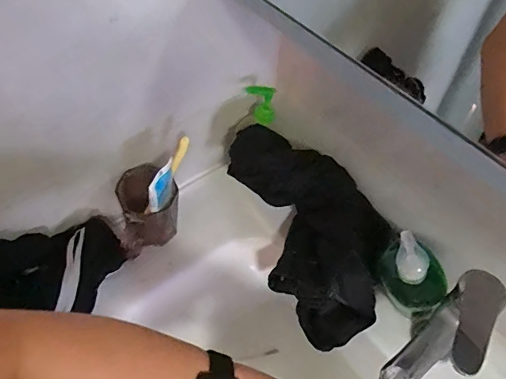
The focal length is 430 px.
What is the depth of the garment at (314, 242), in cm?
58.6
